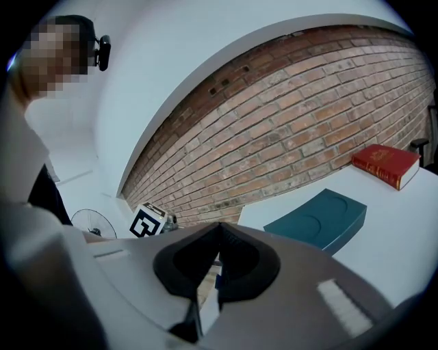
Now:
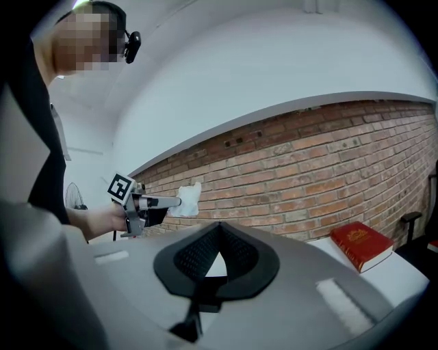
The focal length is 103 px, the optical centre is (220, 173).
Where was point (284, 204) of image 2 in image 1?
[297, 137]
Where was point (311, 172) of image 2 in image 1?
[315, 96]
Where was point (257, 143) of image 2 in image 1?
[247, 79]
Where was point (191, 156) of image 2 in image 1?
[176, 122]
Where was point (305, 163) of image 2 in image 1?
[306, 87]
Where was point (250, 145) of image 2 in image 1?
[239, 83]
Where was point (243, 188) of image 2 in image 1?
[246, 133]
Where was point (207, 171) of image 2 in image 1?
[199, 131]
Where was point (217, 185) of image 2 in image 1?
[216, 141]
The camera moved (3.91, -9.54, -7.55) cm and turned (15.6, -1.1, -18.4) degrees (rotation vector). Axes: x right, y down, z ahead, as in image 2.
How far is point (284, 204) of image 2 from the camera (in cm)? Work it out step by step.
In image 1: (297, 137)
Lens distortion: too large to triangulate
Depth ≈ 45.7 cm
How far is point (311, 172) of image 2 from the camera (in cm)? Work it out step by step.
In image 1: (315, 96)
Lens distortion: too large to triangulate
Depth ≈ 40.7 cm
